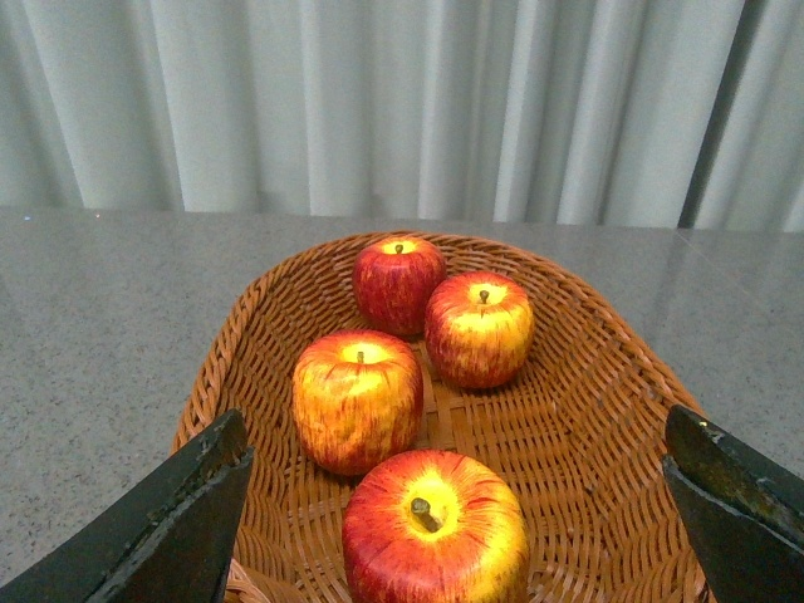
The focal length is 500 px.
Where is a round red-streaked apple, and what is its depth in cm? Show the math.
Position in the image: (434, 524)
Edge pixels: (343, 526), (525, 526)
Apparent size = 525 - 343 = 182 px
Real size ~ 6.4 cm
Depth = focal length * real size / apparent size = 500 * 6.4 / 182 = 17.6 cm
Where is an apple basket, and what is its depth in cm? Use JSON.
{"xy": [570, 432], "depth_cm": 29.7}
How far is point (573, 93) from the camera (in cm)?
59.5
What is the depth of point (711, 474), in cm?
8.5
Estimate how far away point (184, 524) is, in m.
0.074
